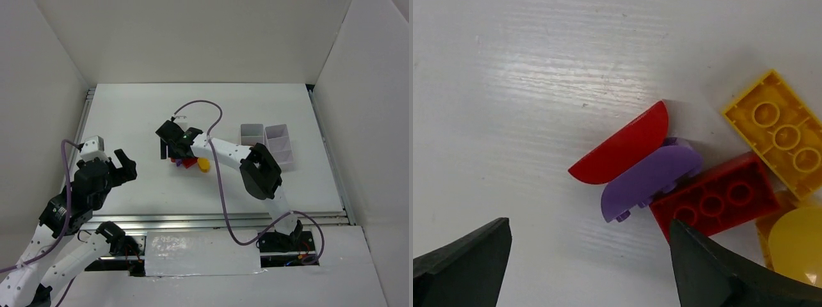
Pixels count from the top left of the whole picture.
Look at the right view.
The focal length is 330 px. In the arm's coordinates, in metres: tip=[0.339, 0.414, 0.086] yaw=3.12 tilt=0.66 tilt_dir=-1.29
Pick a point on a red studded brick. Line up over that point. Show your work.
Red studded brick: at (715, 202)
Where the gripper would land: (606, 203)
Gap right in the image ≈ 0.059 m
Gap up in the image ≈ 0.000 m
Image right, in the arm's axes = (cos(yaw), sin(yaw)) = (cos(3.12), sin(3.12)) = (-1.000, 0.022)
Image up, in the arm's axes = (-sin(yaw), cos(yaw)) = (-0.022, -1.000)
Move = gap right · image right + gap up · image up = 0.059 · (-1.000, 0.022) + 0.000 · (-0.022, -1.000) = (-0.059, 0.001) m
Target = tip + move = (0.339, 0.414) + (-0.059, 0.001) = (0.280, 0.415) m
Distance to move = √((-0.059)² + 0.001²) = 0.059 m
Already lined up (within 0.02 m)? 0.059 ≥ 0.02, so no
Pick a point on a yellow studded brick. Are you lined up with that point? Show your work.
Yellow studded brick: at (785, 134)
Where the gripper would land: (606, 203)
Gap right in the image ≈ 0.091 m
Gap up in the image ≈ 0.039 m
Image right, in the arm's axes = (cos(yaw), sin(yaw)) = (cos(3.12), sin(3.12)) = (-1.000, 0.022)
Image up, in the arm's axes = (-sin(yaw), cos(yaw)) = (-0.022, -1.000)
Move = gap right · image right + gap up · image up = 0.091 · (-1.000, 0.022) + 0.039 · (-0.022, -1.000) = (-0.092, -0.037) m
Target = tip + move = (0.339, 0.414) + (-0.092, -0.037) = (0.247, 0.377) m
Distance to move = √((-0.092)² + (-0.037)²) = 0.099 m
Lined up (within 0.02 m)? 0.099 ≥ 0.02, so no
